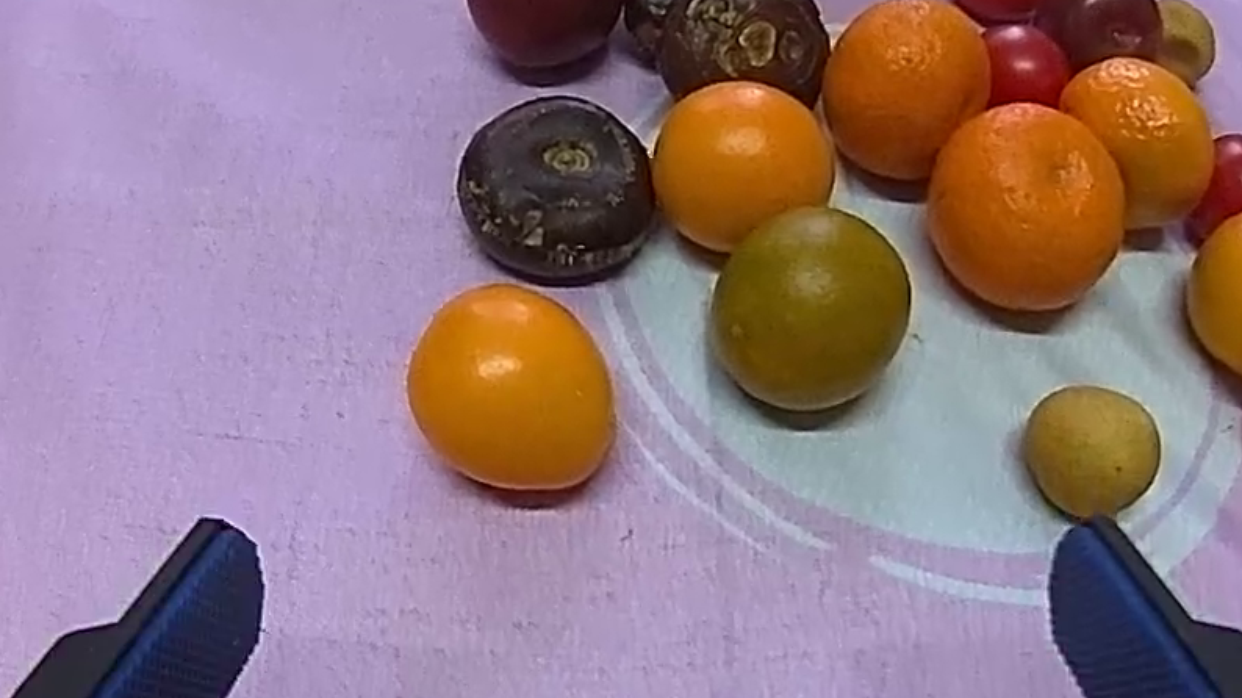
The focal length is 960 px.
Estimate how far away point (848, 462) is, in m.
0.182
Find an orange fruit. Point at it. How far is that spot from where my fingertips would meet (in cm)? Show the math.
Where the fingertips would meet: at (650, 513), depth ~ 13.1 cm
Orange fruit: at (513, 387), depth ~ 15.9 cm
Ahead = object depth - fingertip depth = 15.9 - 13.1 = 2.8 cm
Right of the fingertips ~ -2.3 cm
Down from the fingertips ~ -1.4 cm
Distance = sqrt(ahead**2 + right**2 + down**2) = sqrt(2.8**2 + (-2.3)**2 + (-1.4)**2) = 3.9 cm
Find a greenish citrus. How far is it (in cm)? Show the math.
Location: (811, 309)
Edge pixels: (749, 400), (867, 223)
Apparent span = sqrt((867 - 749)**2 + (400 - 223)**2) = 213 px
Physical span ~ 3.9 cm
Distance = focal length * physical span / apparent span = 960 * 3.9 / 213 = 17.6 cm
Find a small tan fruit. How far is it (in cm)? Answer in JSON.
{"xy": [1092, 449], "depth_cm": 16.5}
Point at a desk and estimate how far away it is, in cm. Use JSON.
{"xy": [201, 204], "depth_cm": 21.5}
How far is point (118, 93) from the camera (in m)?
0.237
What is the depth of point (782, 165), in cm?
19.5
